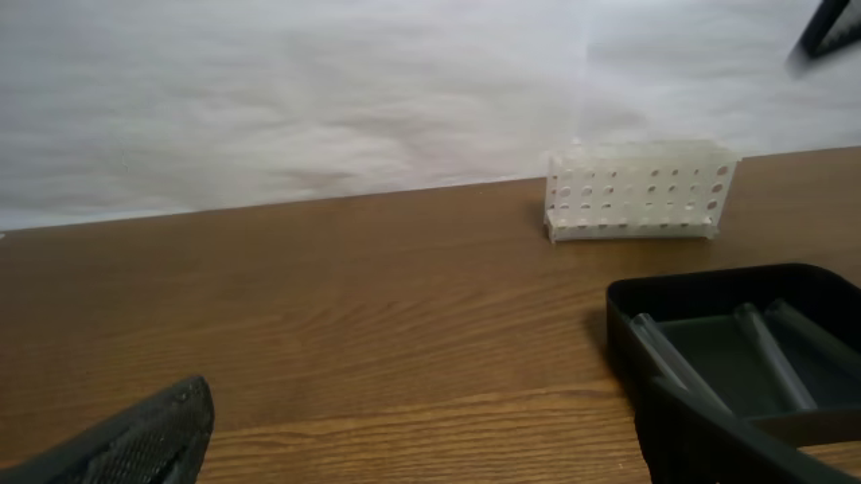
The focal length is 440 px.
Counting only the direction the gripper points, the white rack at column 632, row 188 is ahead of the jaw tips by 38.3 cm.
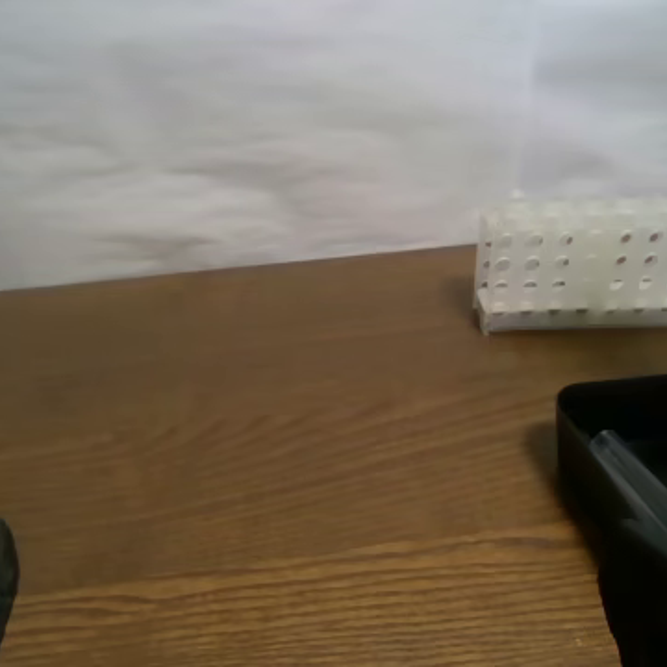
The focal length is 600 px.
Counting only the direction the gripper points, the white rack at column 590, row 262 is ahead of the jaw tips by 38.2 cm.
